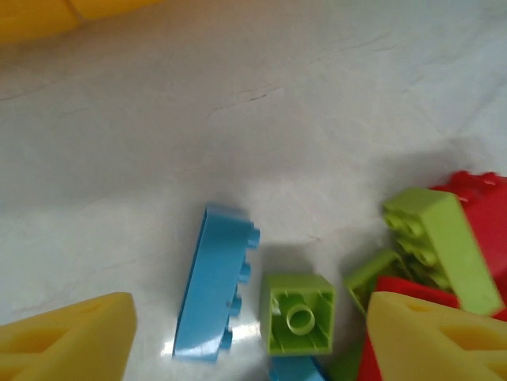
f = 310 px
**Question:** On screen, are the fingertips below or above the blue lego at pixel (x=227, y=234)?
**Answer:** Below

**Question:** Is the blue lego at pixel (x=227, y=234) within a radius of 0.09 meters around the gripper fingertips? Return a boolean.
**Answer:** True

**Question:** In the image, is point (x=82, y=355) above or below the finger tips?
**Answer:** Below

